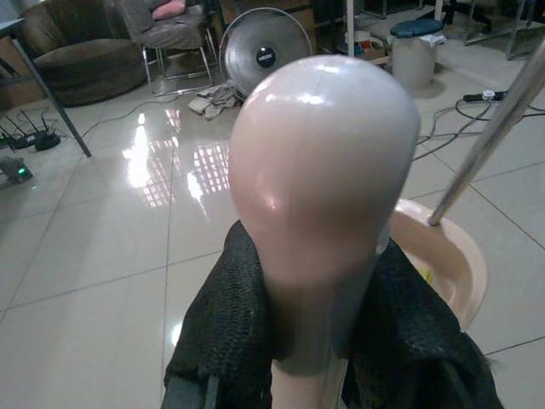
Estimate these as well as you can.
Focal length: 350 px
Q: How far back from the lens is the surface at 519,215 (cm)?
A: 94.8 cm
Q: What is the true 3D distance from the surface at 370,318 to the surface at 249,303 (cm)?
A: 2.3 cm
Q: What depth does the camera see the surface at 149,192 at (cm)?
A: 134.8 cm
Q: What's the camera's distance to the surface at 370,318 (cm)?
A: 6.5 cm
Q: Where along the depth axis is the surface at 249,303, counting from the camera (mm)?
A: 61 mm
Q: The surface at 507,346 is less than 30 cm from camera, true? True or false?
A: False
